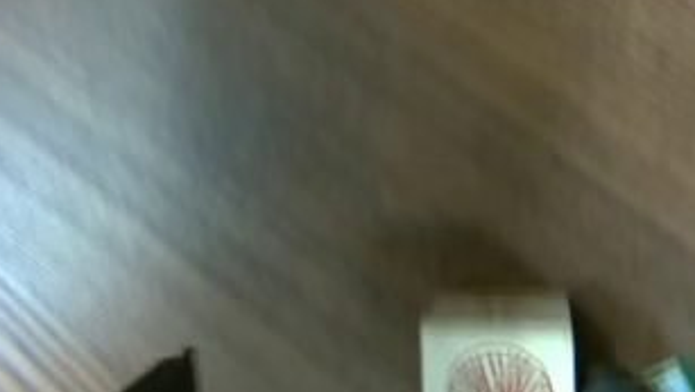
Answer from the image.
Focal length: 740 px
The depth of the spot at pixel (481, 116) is 172 millimeters.
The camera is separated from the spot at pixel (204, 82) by 190 millimeters.
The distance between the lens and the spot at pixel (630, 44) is 161 millimeters.
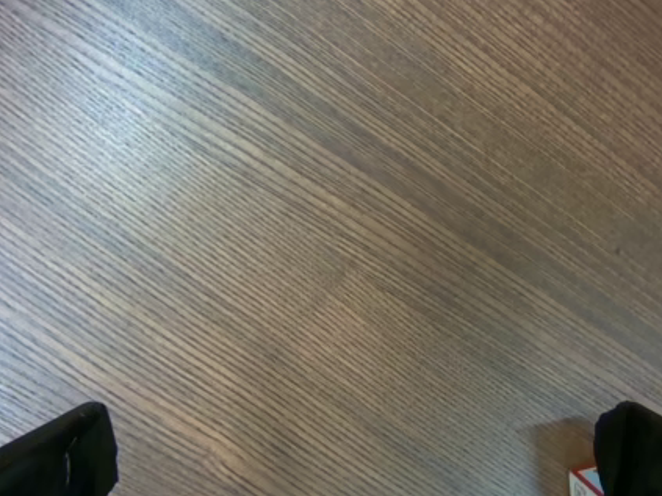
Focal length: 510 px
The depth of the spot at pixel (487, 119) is 208 millimeters.
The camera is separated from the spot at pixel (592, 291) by 216 millimeters.
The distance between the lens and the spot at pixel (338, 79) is 202 millimeters.
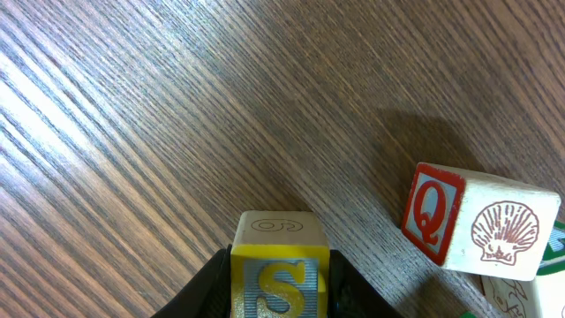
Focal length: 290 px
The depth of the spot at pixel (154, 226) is 113 millimeters.
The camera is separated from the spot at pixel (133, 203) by 111 millimeters.
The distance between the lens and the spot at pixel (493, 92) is 108 millimeters.
